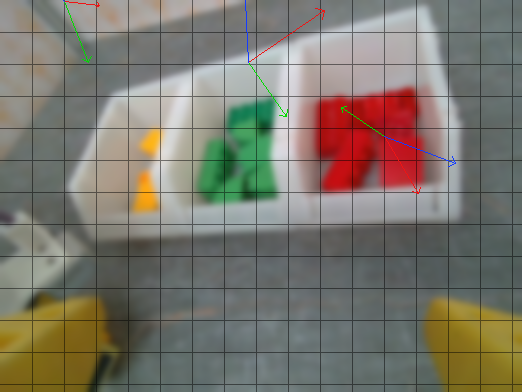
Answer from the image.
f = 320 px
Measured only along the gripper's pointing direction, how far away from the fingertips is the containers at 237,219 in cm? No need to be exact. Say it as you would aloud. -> Eighteen centimetres.
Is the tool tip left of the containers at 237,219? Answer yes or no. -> No.
